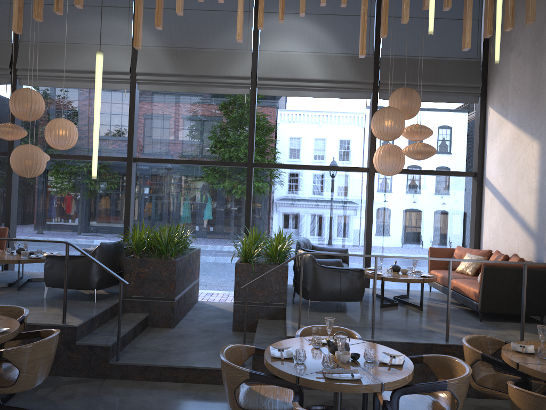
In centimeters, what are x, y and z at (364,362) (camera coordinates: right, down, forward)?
(66, 114, 344)

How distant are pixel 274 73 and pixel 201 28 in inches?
58.7

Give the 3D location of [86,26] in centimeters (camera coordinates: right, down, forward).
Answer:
(-321, -306, 813)

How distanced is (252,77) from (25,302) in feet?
15.9

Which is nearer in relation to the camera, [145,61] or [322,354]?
[322,354]

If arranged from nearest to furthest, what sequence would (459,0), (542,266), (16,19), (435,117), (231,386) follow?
(231,386), (16,19), (542,266), (459,0), (435,117)

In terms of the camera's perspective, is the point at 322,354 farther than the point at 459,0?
No

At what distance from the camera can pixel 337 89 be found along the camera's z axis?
8015 millimetres

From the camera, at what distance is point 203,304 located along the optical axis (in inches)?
308

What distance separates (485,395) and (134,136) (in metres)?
6.43

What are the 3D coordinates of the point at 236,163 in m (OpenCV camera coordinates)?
(-0.63, -0.71, 8.10)

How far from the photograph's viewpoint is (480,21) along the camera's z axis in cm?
800

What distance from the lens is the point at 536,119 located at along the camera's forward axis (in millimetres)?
6342

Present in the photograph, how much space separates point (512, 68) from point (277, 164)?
390cm

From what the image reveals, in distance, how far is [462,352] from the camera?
4.79 meters

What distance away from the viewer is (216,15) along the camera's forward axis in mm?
8091

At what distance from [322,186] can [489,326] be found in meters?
19.8

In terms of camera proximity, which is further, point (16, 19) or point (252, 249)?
point (252, 249)

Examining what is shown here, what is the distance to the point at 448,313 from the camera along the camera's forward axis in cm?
486

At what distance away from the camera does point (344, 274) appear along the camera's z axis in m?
5.91

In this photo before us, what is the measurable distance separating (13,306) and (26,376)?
53.2 inches

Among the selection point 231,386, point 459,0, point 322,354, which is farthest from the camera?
point 459,0

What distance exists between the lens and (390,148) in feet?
22.8
